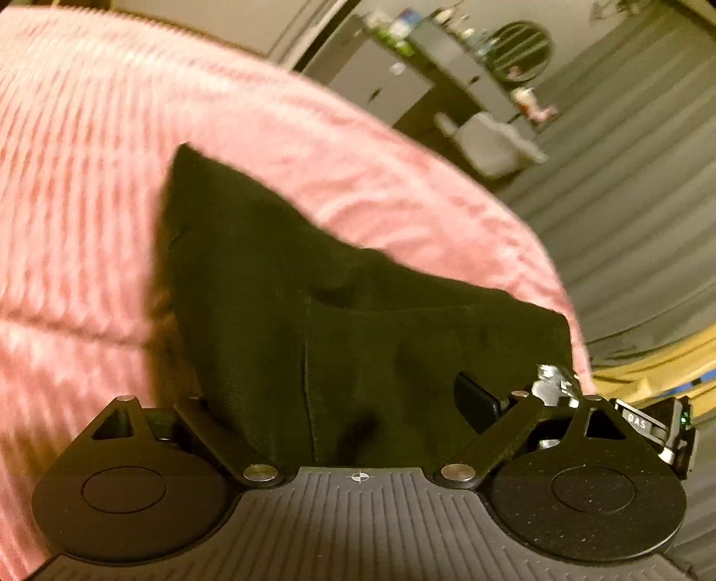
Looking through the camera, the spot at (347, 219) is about 0.32 m away.
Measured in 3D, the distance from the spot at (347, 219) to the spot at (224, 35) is 1.60 m.
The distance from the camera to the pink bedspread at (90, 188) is 0.16 m.
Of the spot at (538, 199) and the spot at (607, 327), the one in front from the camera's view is the spot at (607, 327).
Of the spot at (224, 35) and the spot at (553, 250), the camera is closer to the spot at (224, 35).
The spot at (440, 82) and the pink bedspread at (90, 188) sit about 1.57 m from each other.
